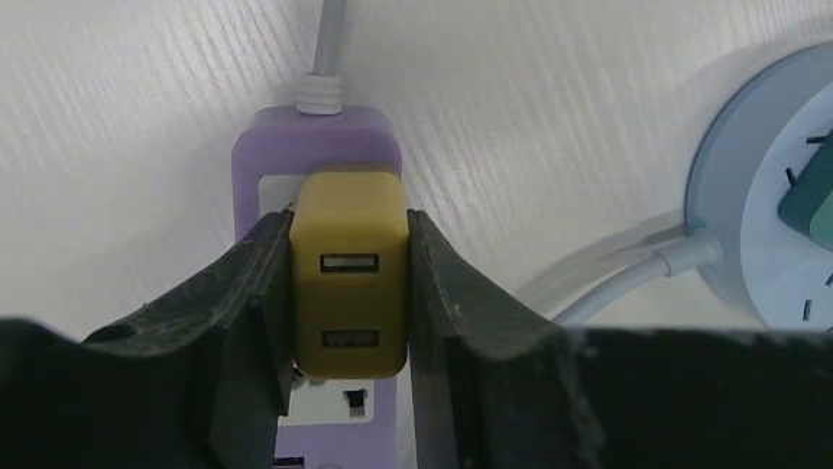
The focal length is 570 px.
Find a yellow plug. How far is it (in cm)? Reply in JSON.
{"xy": [349, 232], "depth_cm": 11.9}
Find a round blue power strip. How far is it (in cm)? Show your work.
Pixel: (772, 275)
Edge pixels: (759, 75), (759, 314)
Span in the image = 314 - 75 = 239 px
True span: about 8.0 cm
Depth = focal length * true span / span in the image = 570 * 8.0 / 239 = 19.1 cm
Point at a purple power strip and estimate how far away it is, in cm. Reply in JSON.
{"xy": [349, 459], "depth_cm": 18.6}
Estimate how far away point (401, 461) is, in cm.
21.2
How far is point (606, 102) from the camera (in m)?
0.194
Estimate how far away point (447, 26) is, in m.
0.185
